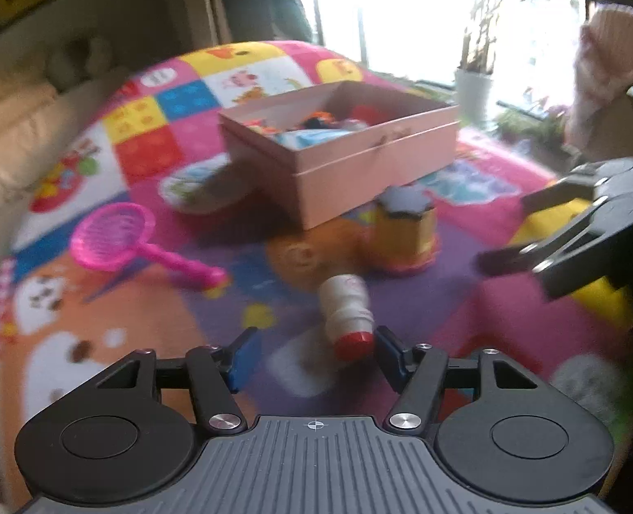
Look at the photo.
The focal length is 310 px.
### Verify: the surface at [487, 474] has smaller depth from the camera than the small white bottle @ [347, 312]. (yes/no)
Yes.

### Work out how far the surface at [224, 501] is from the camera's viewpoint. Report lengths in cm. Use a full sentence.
The z-distance from the camera to the surface at [224, 501] is 3.7 centimetres.

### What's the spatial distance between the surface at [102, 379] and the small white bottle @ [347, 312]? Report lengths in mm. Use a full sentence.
The Euclidean distance from the surface at [102, 379] to the small white bottle @ [347, 312] measures 108 millimetres.

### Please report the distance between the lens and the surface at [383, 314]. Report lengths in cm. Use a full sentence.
From the viewpoint of this photo, the surface at [383, 314] is 17.8 centimetres away.

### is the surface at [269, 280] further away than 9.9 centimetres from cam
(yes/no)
Yes.

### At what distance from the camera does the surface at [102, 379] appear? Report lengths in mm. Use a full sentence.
The surface at [102, 379] lies at roughly 66 millimetres from the camera.

